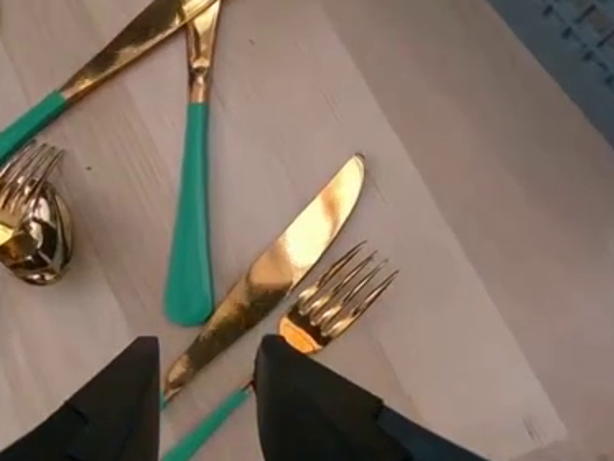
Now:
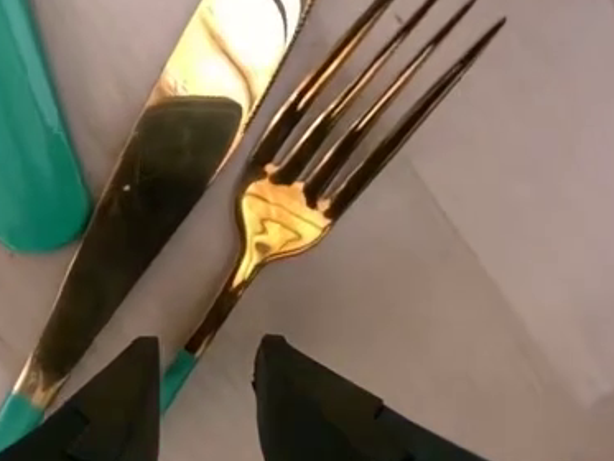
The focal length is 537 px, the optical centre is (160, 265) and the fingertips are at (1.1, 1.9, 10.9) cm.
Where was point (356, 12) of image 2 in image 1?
[339, 256]
